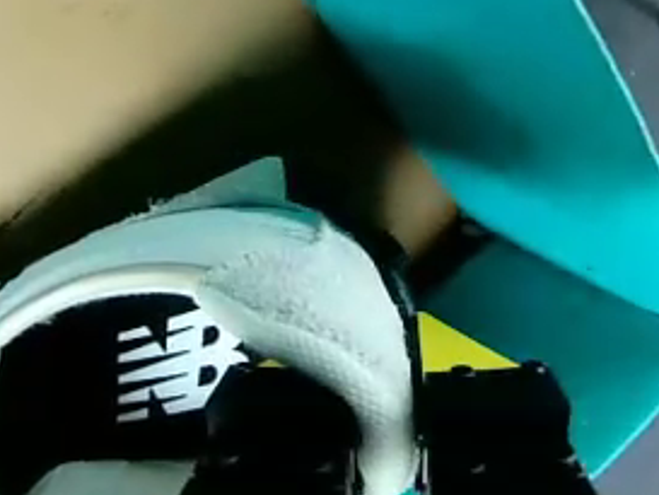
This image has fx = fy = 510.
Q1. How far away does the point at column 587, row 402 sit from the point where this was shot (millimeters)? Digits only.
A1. 125

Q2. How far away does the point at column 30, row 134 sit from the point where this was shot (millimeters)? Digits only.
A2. 197

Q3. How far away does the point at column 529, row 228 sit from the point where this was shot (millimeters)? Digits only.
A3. 172

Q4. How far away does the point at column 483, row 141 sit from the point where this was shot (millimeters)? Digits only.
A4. 151

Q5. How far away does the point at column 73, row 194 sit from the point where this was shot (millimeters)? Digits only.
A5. 208

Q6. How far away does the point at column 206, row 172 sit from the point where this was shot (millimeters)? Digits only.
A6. 216

